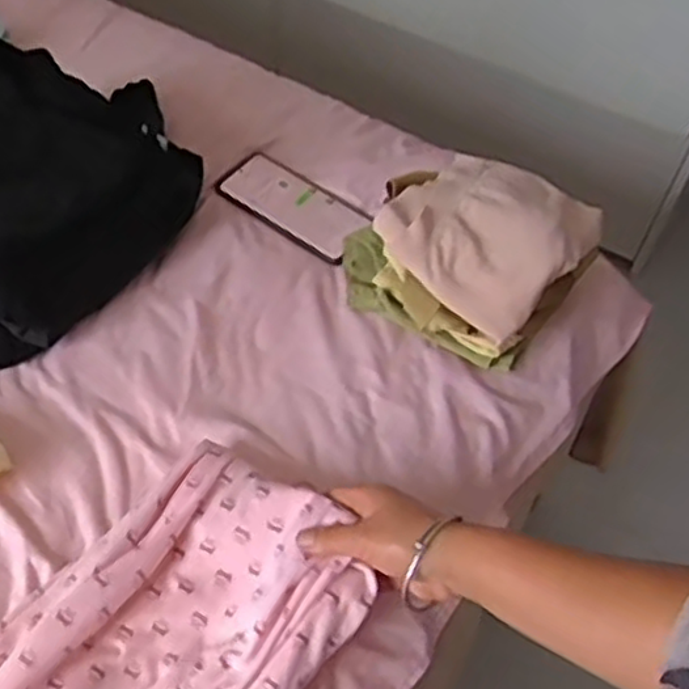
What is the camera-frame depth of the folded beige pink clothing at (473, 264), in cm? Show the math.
Edge pixels: (390, 196), (532, 315)
Actual span across the view: about 16.8 cm
Span in the image = sqrt((532 - 390)^2 + (315 - 196)^2) = 185 px
Focal length: about 850 px
Depth = focal length * actual span / span in the image = 850 * 16.8 / 185 = 77.2 cm
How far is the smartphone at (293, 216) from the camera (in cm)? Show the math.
Edge pixels: (225, 174), (345, 248)
Actual span across the view: about 14.9 cm
Span in the image = sqrt((345 - 225)^2 + (248 - 174)^2) = 141 px
Depth = focal length * actual span / span in the image = 850 * 14.9 / 141 = 89.8 cm
